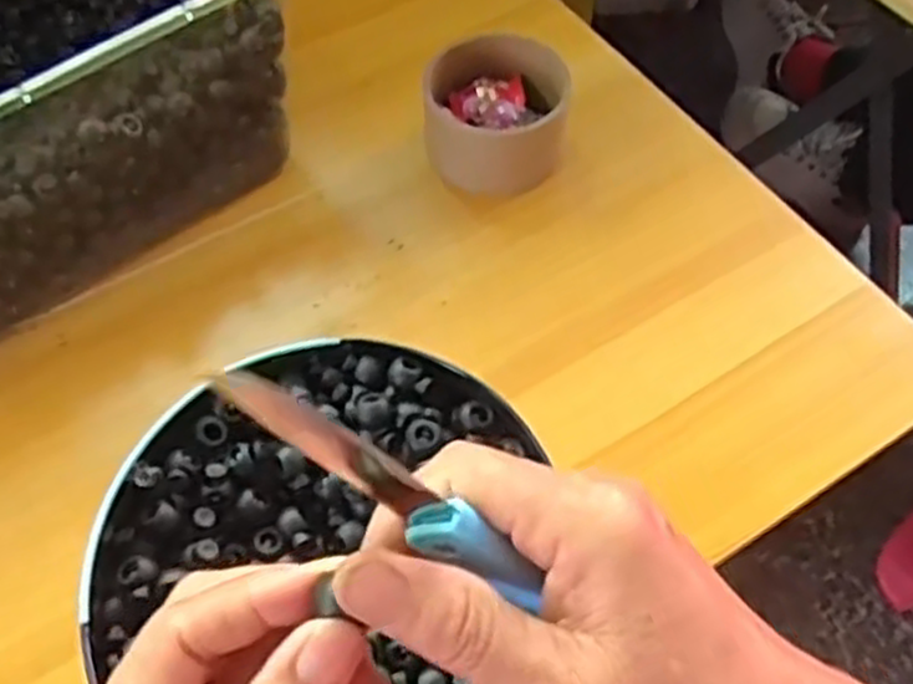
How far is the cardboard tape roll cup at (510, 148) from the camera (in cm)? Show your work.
Edge pixels: (497, 34), (497, 196)
True size ≈ 9.5 cm
Size in pixels = 196 - 34 = 162 px
Focal length ≈ 920 px
Depth = focal length × true size / size in pixels = 920 × 9.5 / 162 = 54.0 cm
